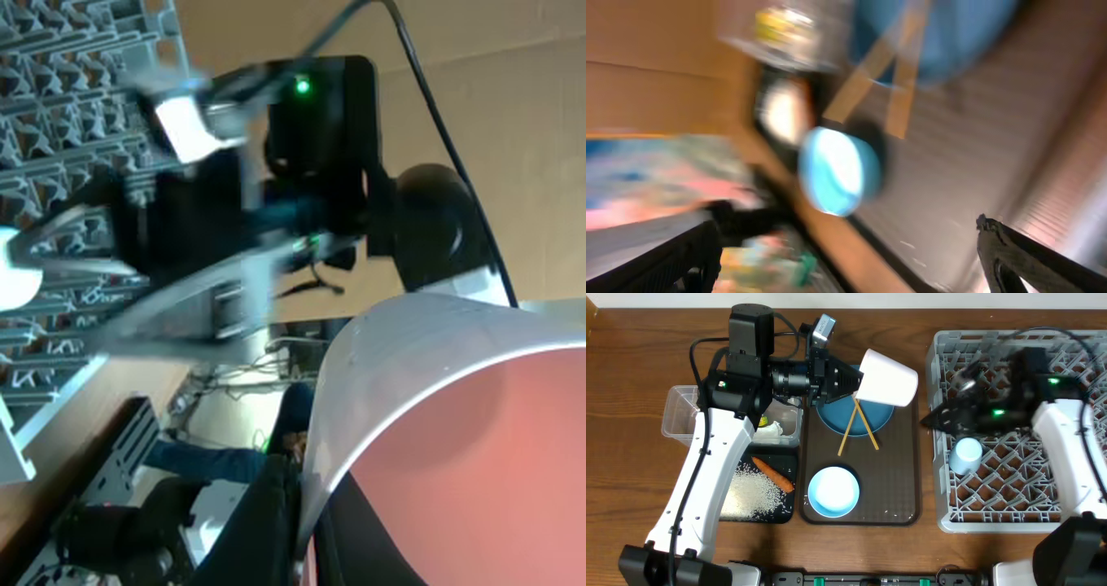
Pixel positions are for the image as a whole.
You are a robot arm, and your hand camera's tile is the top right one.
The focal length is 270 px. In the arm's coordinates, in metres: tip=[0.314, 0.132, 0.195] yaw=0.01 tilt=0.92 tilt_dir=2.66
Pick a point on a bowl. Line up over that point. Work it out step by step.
Bowl: pixel (839, 171)
Going straight down, the gripper lands at: (1022, 180)
Offset right in the image ≈ -0.259 m
Offset up in the image ≈ -0.022 m, after correcting for the viewing angle (in raw pixels, the point is above the landing spot)
Image right, in the arm's axes = (cos(yaw), sin(yaw)) = (cos(0.01), sin(0.01)) = (1.000, 0.010)
Image up, in the arm's axes = (-sin(yaw), cos(yaw)) = (-0.010, 1.000)
Move = offset right × image right + offset up × image up = -0.259 × (1.000, 0.010) + (-0.022) × (-0.010, 1.000) = (-0.259, -0.025) m
Target = tip + move = (0.314, 0.132) + (-0.259, -0.025) = (0.055, 0.107) m
Length of the move = √((-0.259)² + (-0.025)²) = 0.260 m
Already lined up (within 0.02 m)? 0.260 ≥ 0.02, so no
